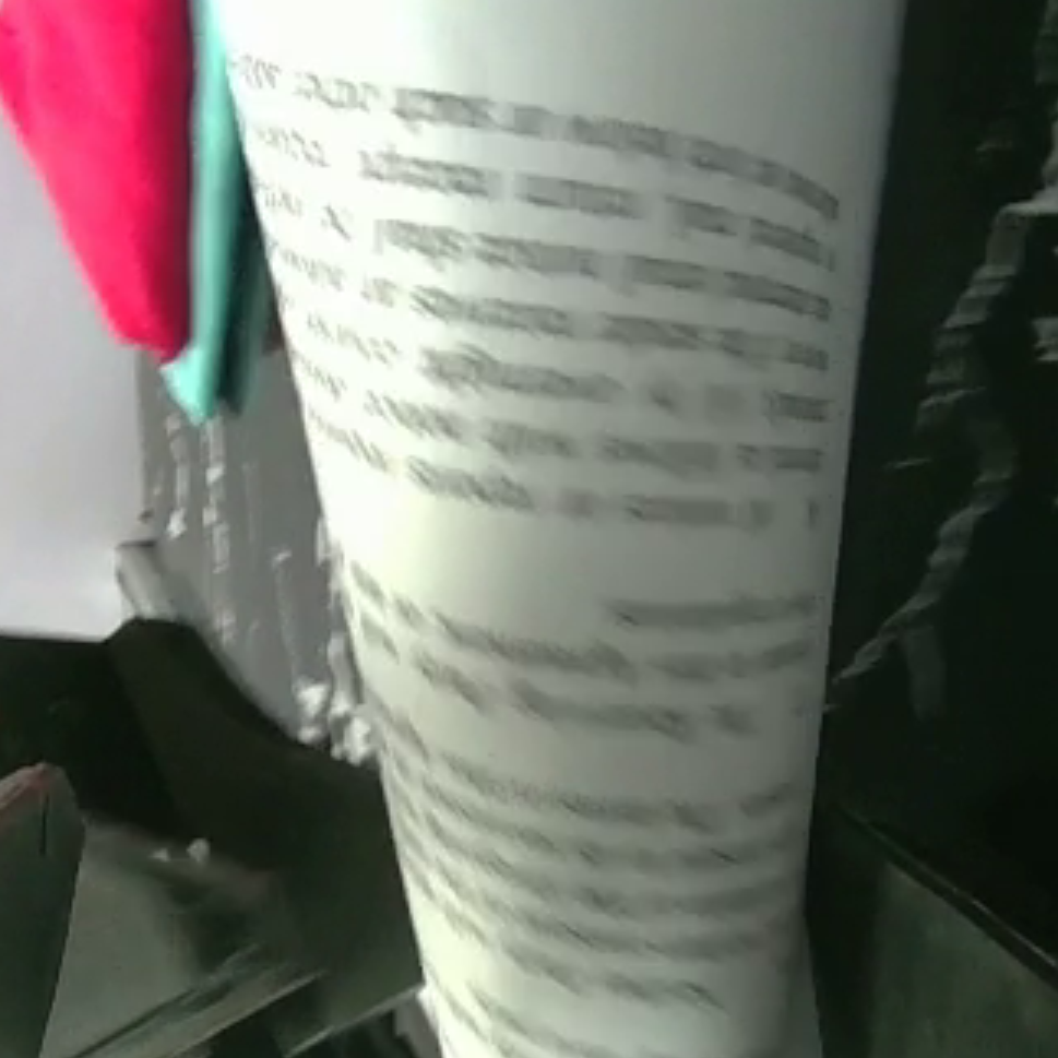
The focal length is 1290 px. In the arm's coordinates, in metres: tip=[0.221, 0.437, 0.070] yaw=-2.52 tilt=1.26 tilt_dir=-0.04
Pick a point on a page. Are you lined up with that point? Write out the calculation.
Page: pixel (561, 109)
Spot straight below the gripper: (806, 773)
Offset right in the image ≈ 0.040 m, ignoring height (the point only appears left of the landing spot because of the viewpoint)
Offset up in the image ≈ 0.072 m
Image right, in the arm's axes = (cos(yaw), sin(yaw)) = (cos(-2.52), sin(-2.52)) = (-0.813, -0.582)
Image up, in the arm's axes = (-sin(yaw), cos(yaw)) = (0.582, -0.813)
Move = offset right · image right + offset up · image up = 0.040 · (-0.813, -0.582) + 0.072 · (0.582, -0.813) = (0.009, -0.082) m
Target = tip + move = (0.221, 0.437) + (0.009, -0.082) = (0.230, 0.355) m
Distance to move = √(0.009² + (-0.082)²) = 0.082 m
Lined up (within 0.02 m)? 0.082 ≥ 0.02, so no
